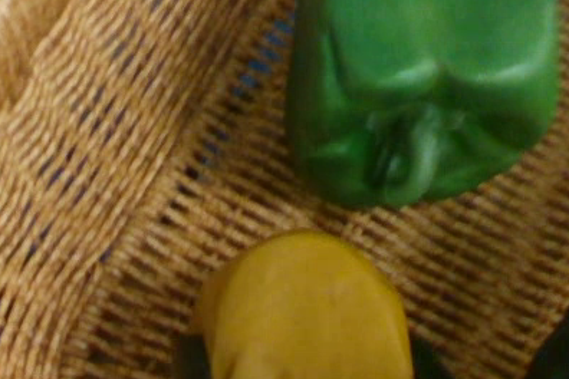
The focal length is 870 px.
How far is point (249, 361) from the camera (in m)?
0.162
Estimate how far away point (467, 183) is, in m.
0.253
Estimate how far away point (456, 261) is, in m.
0.262
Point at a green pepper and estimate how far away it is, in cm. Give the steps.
Location: (423, 32)
Opposite edges: (293, 44), (558, 44)
Apparent span = 558 - 293 = 265 px
Physical span ≈ 6.6 cm
Depth = focal length * physical span / apparent span = 870 * 6.6 / 265 = 21.7 cm
